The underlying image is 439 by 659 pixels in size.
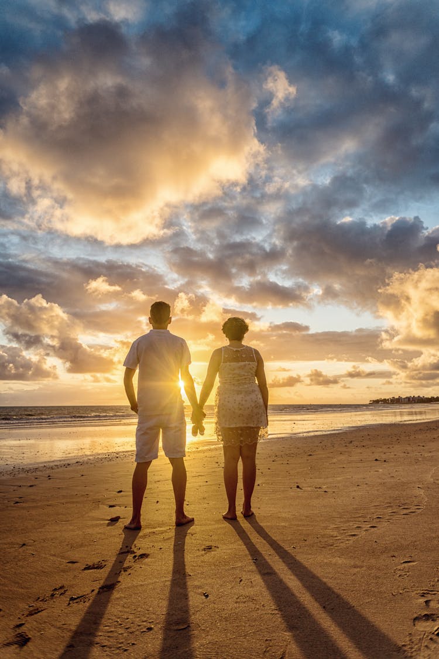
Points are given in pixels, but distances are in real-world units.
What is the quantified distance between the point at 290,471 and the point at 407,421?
2076cm

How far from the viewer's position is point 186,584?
309 cm

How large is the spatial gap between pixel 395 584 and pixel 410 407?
6872cm

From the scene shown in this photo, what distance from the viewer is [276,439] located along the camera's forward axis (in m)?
16.3

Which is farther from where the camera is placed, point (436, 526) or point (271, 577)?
point (436, 526)

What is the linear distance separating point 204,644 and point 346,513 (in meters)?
2.85

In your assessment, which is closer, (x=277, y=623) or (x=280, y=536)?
(x=277, y=623)

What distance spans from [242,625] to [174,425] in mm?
2470

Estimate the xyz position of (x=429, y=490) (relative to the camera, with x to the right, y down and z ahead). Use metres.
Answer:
(2.69, 2.06, 5.65)

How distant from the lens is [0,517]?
5254 millimetres

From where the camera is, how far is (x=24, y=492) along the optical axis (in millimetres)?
6660

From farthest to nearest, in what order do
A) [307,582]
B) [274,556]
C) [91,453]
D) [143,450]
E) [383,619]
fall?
[91,453]
[143,450]
[274,556]
[307,582]
[383,619]

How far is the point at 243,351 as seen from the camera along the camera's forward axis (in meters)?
5.18

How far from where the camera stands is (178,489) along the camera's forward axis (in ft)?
15.7

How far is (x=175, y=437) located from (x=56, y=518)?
5.85 feet

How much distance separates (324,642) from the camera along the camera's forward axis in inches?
90.0

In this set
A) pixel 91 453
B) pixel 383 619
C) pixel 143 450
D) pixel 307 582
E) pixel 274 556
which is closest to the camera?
pixel 383 619

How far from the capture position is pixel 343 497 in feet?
18.4

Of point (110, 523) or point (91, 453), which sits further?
point (91, 453)

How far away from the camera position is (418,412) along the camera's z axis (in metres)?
42.2

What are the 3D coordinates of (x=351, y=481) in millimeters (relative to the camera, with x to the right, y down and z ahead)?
(2014, 2313, 6730)

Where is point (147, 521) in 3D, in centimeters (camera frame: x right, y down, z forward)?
(-80, 212, 488)

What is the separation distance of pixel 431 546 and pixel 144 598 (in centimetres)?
232
